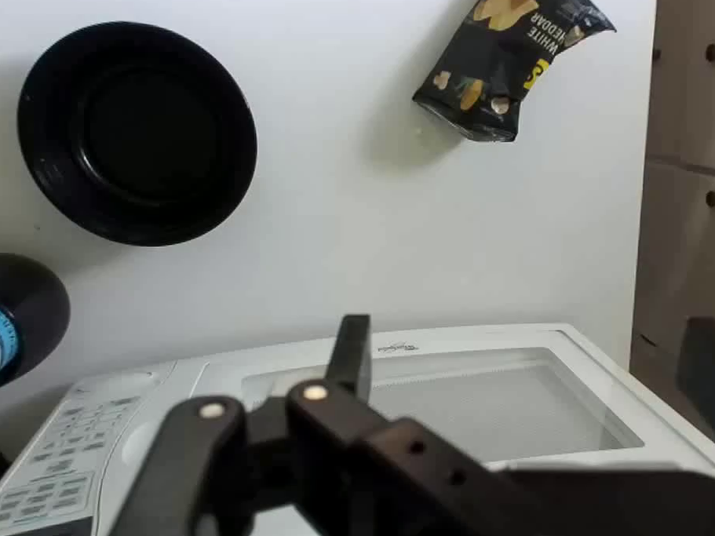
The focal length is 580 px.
distance the spot at pixel (300, 245) to the spot at pixel (500, 149) (mm): 227
distance the spot at pixel (483, 262) to the spot at pixel (381, 54) (mm): 238
distance the spot at pixel (284, 85) to the spot at pixel (155, 453) (mm): 489
range to the spot at pixel (483, 262) (mm): 621
the spot at pixel (41, 385) distance to camera (mm): 608
the spot at pixel (155, 453) depth value (mm): 100
the spot at pixel (381, 54) camera depth (mm): 544
depth to the spot at pixel (500, 149) (mm): 585
